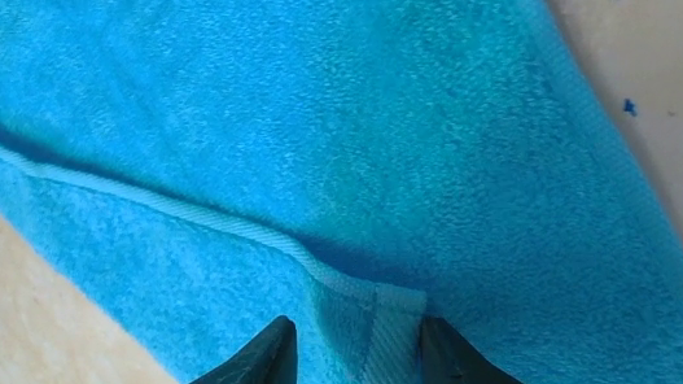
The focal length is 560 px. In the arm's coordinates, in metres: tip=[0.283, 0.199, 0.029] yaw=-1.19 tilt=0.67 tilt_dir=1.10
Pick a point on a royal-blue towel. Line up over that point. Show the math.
Royal-blue towel: pixel (274, 126)
Going straight down, the gripper lands at: (371, 318)
Offset right in the picture ~ -0.033 m
Offset up in the picture ~ 0.049 m
Picture right, in the arm's axes = (cos(yaw), sin(yaw)) = (cos(-1.19), sin(-1.19)) = (0.372, -0.928)
Picture up, in the arm's axes = (-sin(yaw), cos(yaw)) = (0.928, 0.372)
Move = offset right * picture right + offset up * picture up = -0.033 * (0.372, -0.928) + 0.049 * (0.928, 0.372) = (0.033, 0.049) m
New position = tip + move = (0.283, 0.199) + (0.033, 0.049) = (0.316, 0.248) m
Length of the move = sqrt(0.033**2 + 0.049**2) = 0.059 m
Lined up already (within 0.02 m)? 0.059 >= 0.02, so no
